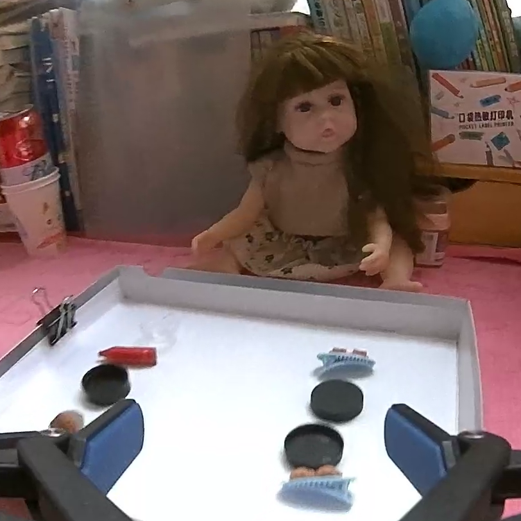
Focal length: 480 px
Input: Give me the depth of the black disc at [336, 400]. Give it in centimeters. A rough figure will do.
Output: Around 29 cm
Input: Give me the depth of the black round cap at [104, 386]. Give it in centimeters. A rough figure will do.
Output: Around 31 cm
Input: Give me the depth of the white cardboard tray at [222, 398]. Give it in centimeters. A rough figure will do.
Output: Around 31 cm
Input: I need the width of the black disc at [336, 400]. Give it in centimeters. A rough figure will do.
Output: Around 3 cm
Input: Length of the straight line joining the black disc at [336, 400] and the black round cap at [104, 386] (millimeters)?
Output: Around 153 mm
